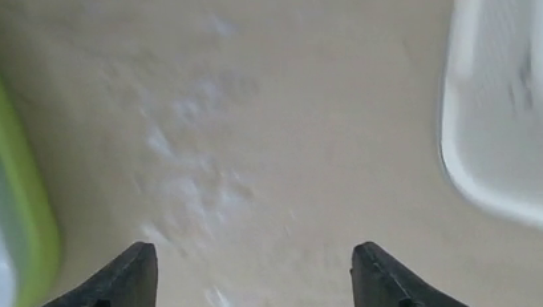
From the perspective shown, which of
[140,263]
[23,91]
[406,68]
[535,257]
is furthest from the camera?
[23,91]

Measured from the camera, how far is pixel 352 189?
0.424 m

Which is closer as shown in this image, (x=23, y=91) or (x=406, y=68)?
(x=406, y=68)

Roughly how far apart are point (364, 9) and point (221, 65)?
0.387 feet

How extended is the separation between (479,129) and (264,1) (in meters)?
0.190

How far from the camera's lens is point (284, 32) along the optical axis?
0.452 m

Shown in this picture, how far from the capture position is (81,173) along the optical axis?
0.457 m

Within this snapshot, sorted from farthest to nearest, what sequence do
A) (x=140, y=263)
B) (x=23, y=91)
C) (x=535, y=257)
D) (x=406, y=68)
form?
(x=23, y=91) → (x=406, y=68) → (x=535, y=257) → (x=140, y=263)

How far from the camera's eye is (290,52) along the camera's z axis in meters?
0.449

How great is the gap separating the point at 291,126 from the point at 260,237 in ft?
0.283

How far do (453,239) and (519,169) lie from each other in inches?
2.78

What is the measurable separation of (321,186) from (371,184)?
3.6 cm

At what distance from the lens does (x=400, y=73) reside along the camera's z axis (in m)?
0.433

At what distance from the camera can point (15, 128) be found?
0.424 metres

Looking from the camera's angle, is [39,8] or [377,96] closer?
[377,96]

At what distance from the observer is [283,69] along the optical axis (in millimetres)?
447

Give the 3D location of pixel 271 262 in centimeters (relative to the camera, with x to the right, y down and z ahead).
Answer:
(0.0, 8.1, 42.3)

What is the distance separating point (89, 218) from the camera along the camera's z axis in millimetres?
450

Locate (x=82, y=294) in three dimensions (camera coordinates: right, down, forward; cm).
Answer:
(-3.5, 2.6, 10.3)

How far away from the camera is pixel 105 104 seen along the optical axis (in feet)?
1.521

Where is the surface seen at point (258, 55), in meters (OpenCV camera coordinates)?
(-0.011, -0.076, 0.452)

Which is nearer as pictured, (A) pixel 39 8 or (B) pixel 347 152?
(B) pixel 347 152

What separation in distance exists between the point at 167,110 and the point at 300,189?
12.3 centimetres
